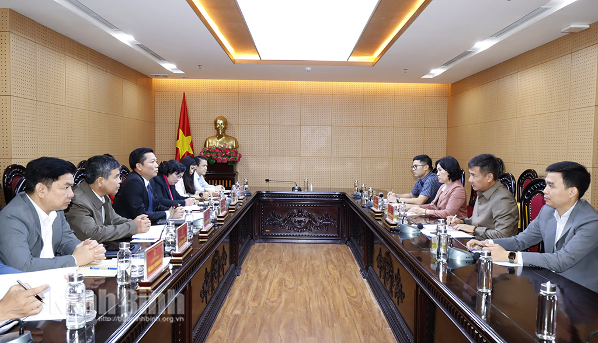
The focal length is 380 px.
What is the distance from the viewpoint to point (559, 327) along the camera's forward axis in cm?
120

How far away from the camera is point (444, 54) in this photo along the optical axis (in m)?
5.06

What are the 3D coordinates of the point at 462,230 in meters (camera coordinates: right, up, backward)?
(1.20, -0.43, -2.75)

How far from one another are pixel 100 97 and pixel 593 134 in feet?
20.2

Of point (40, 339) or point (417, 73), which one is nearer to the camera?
point (40, 339)

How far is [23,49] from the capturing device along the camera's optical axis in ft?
12.6

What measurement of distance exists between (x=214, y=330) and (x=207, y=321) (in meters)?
0.16

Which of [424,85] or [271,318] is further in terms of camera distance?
[424,85]

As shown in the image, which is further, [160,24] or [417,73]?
[417,73]

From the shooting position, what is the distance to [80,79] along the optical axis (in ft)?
16.1

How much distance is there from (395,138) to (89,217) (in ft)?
21.0

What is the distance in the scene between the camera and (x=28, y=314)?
1.16 m

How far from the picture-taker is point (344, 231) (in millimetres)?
5449

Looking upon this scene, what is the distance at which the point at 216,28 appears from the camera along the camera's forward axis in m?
4.68

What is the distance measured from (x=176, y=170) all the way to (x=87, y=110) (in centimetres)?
190

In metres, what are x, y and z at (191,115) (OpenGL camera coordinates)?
(-2.19, 1.13, -7.64)

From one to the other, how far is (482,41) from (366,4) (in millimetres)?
1577

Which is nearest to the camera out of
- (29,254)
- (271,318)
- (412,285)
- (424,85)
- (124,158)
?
(29,254)

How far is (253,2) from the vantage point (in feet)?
13.0

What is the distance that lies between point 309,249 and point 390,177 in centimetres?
333

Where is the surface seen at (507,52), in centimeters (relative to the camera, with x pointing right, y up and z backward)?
(277, 158, -500)

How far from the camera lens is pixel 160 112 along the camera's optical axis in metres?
7.61

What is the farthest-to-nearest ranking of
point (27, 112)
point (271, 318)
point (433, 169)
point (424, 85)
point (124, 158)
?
point (424, 85) > point (124, 158) > point (433, 169) > point (27, 112) > point (271, 318)
